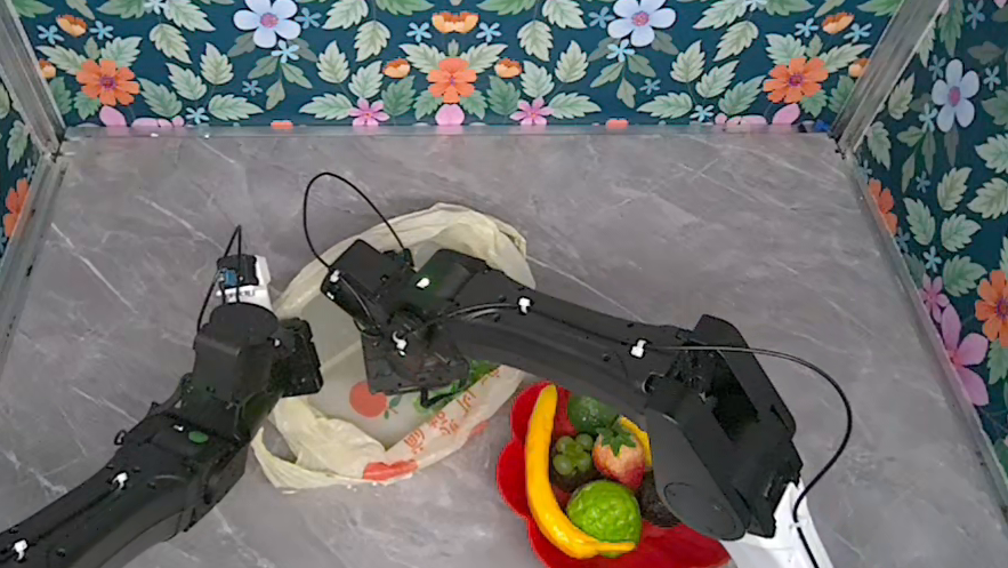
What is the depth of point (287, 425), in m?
0.861
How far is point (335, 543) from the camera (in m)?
0.867
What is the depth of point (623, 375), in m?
0.564
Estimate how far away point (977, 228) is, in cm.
100.6
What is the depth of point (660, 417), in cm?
52.7
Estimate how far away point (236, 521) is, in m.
0.879
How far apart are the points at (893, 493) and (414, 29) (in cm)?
79.0
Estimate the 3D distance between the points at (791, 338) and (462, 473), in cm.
44.1
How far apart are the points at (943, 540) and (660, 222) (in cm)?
47.1
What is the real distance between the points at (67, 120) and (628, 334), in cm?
97.2
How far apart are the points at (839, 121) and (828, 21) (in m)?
0.193
